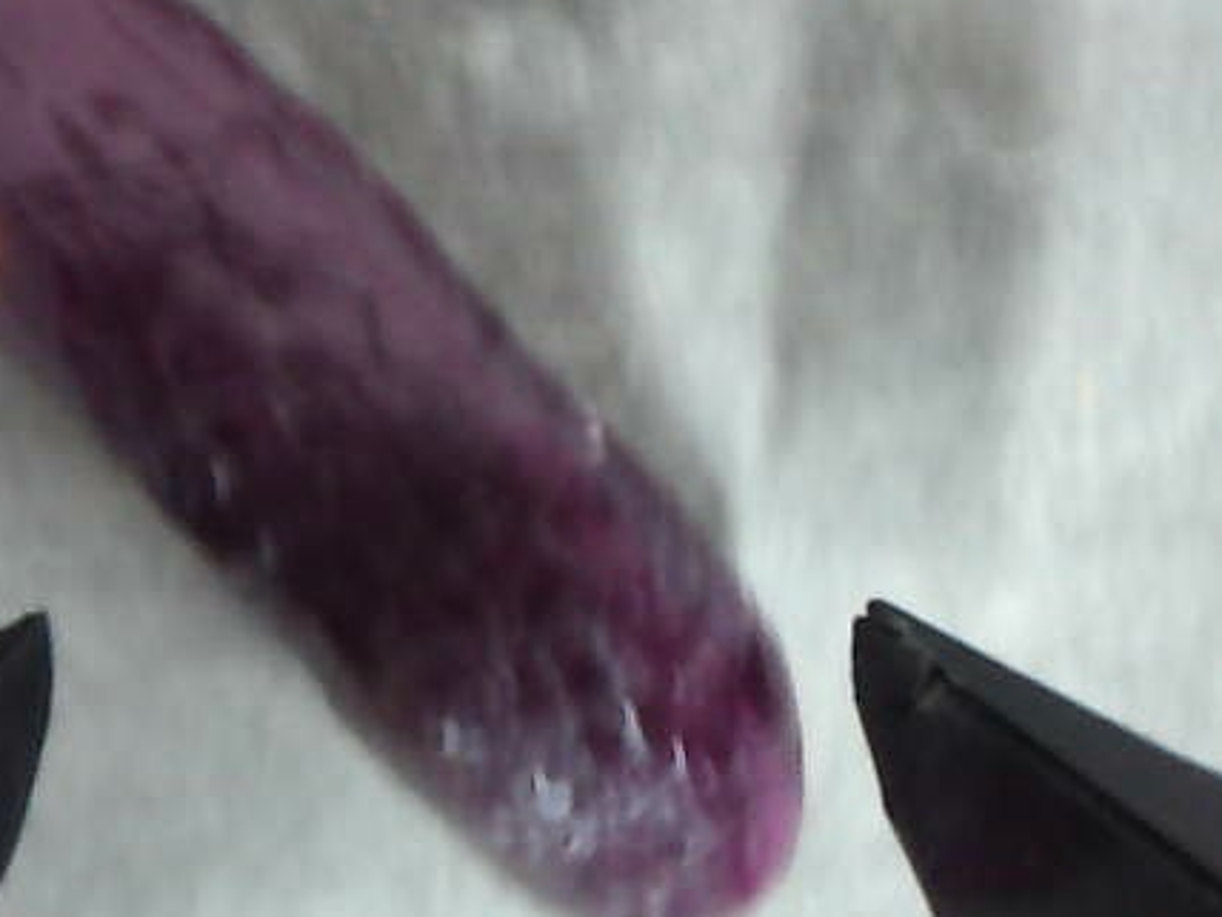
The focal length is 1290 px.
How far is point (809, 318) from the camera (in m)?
0.170
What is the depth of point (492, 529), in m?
0.123
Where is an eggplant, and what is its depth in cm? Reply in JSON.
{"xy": [58, 141], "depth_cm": 11.7}
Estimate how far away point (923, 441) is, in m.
0.176
